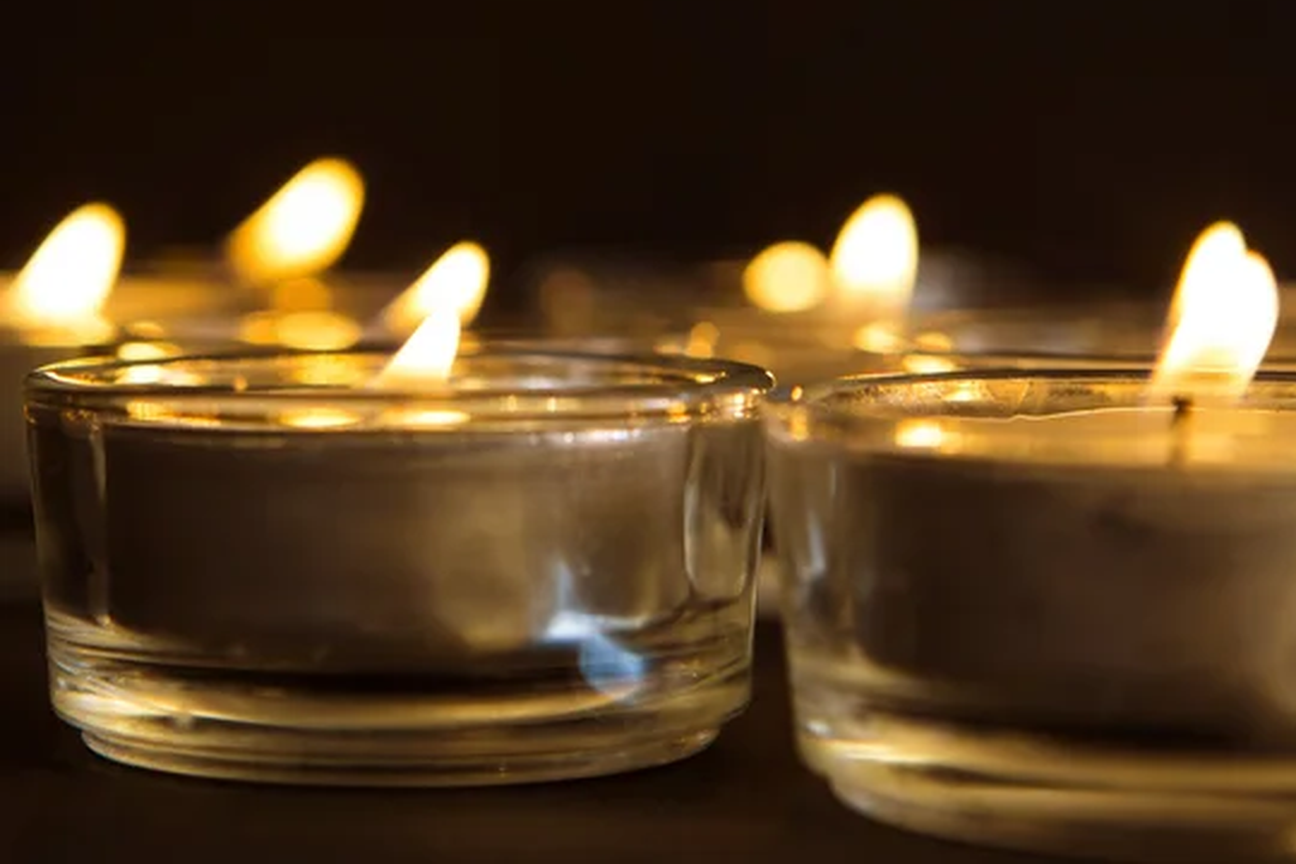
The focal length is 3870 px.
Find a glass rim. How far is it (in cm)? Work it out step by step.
Position in the image: (378, 402)
Endpoints: (32, 387), (766, 387)
Apparent size = 766 - 32 = 734 px
True size ≈ 5.3 cm
Depth = focal length · true size / apparent size = 3870 · 5.3 / 734 = 27.9 cm
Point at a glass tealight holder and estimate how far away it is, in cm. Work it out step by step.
Position in the image: (394, 565)
Endpoints: (42, 565), (754, 565)
Apparent size = 754 - 42 = 712 px
True size ≈ 5.0 cm
Depth = focal length · true size / apparent size = 3870 · 5.0 / 712 = 27.2 cm
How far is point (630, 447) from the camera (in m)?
0.272
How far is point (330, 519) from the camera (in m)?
0.269
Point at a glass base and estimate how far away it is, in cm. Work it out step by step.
Position in the image: (382, 723)
Endpoints: (56, 709), (718, 728)
Apparent size = √((718 - 56)² + (728 - 709)²) = 662 px
True size ≈ 4.6 cm
Depth = focal length · true size / apparent size = 3870 · 4.6 / 662 = 26.9 cm
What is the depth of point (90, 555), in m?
0.276
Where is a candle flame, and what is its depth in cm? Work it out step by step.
Position in the image: (1218, 318)
Endpoints: (1198, 392), (1242, 234)
Apparent size = √((1242 - 1198)² + (392 - 234)²) = 164 px
True size ≈ 1.2 cm
Depth = focal length · true size / apparent size = 3870 · 1.2 / 164 = 28.3 cm
